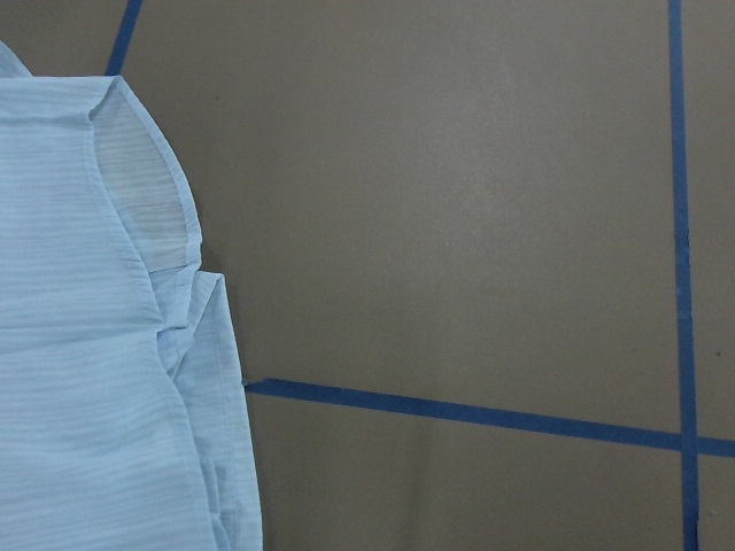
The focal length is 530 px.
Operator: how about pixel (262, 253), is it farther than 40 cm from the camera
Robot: No.
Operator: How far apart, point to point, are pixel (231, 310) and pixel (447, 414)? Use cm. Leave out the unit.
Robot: 14.3
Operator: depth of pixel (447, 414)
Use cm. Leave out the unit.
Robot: 31.1
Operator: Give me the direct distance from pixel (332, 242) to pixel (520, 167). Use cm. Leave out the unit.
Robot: 14.0
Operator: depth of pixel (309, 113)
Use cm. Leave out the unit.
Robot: 36.5
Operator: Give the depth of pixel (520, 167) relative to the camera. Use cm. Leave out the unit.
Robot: 36.3
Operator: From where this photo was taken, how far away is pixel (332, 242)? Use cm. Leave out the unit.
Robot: 33.8
